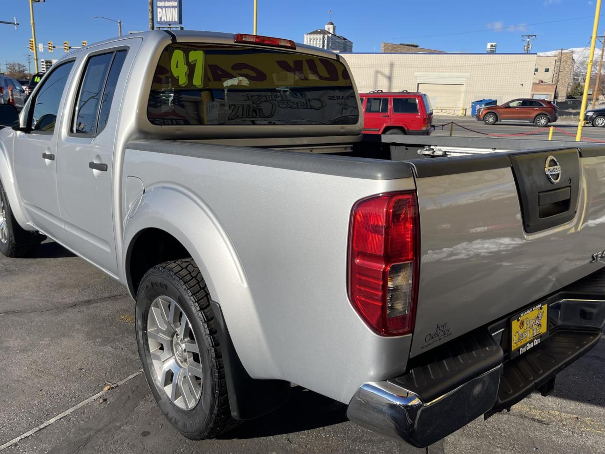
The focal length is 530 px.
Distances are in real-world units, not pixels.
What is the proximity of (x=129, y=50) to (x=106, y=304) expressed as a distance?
6.87 feet

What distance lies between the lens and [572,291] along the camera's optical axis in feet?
8.58

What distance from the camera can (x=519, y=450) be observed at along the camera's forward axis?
2602mm

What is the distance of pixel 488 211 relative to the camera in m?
1.96

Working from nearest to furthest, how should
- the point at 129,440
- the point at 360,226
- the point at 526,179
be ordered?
the point at 360,226
the point at 526,179
the point at 129,440

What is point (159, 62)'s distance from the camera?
3108mm

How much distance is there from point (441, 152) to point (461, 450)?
81.4 inches

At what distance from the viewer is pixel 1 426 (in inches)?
107

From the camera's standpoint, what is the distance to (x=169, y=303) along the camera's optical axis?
2637 mm

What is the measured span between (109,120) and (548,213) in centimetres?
244

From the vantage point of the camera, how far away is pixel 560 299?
8.33ft

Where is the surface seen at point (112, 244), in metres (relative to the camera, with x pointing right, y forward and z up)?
(-1.13, 3.15, -0.10)

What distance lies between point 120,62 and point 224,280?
5.99 ft

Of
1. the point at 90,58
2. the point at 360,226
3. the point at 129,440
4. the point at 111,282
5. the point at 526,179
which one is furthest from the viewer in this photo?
the point at 111,282

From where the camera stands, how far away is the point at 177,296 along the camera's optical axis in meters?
2.43

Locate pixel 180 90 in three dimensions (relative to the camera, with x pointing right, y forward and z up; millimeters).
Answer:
(-745, 3233, 833)

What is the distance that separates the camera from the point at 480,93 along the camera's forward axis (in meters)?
52.8

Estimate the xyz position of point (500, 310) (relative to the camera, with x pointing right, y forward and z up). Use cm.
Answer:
(81, 217, -34)

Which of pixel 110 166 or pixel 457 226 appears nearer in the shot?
pixel 457 226

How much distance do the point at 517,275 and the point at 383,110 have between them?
15725 mm

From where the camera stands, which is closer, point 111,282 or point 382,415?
point 382,415

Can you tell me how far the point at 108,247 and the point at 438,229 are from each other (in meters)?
2.16

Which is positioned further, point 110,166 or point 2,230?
point 2,230
